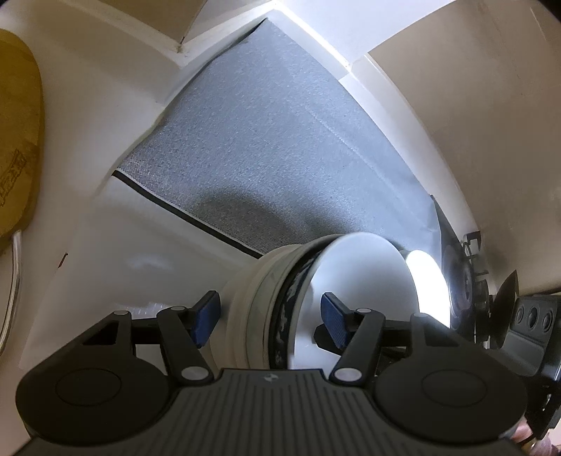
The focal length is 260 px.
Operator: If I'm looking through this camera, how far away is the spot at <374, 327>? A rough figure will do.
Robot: 89 mm
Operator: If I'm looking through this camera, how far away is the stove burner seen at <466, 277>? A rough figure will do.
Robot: 546 mm
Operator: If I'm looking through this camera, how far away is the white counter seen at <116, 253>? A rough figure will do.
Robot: 167 mm
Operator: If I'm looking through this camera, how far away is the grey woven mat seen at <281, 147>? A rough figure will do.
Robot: 286 mm
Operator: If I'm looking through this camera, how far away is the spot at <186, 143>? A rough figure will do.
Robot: 218 mm
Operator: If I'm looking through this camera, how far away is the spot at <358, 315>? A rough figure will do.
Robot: 108 mm
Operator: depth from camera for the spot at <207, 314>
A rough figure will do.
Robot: 125 mm
